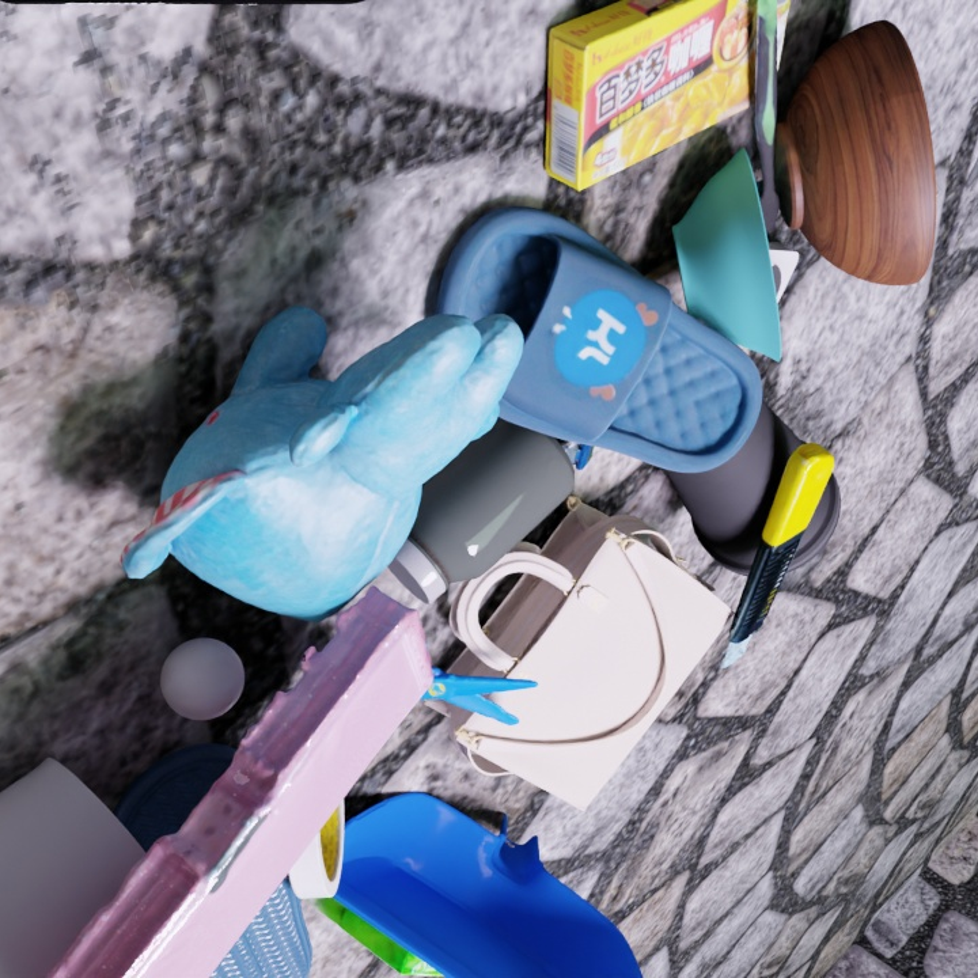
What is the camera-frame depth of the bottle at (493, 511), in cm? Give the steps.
Opposite edges: (398, 581), (555, 440)
Physical span across the view ≈ 11.5 cm
Span in the image = √((555 − 398)² + (581 − 440)²) = 211 px
Focal length ≈ 1250 px
Depth = focal length × physical span ÷ span in the image = 1250 × 11.5 ÷ 211 = 68.1 cm
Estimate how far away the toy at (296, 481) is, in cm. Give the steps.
Opposite edges: (127, 577), (518, 330)
Physical span across the view ≈ 19.7 cm
Span in the image = √((518 − 127)² + (577 − 330)²) = 462 px
Depth = focal length × physical span ÷ span in the image = 1250 × 19.7 ÷ 462 = 53.3 cm
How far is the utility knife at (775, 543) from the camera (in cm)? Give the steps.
Opposite edges: (819, 445), (724, 668)
Physical span across the view ≈ 15.9 cm
Span in the image = √((819 − 724)² + (668 − 445)²) = 242 px
Depth = focal length × physical span ÷ span in the image = 1250 × 15.9 ÷ 242 = 82.1 cm
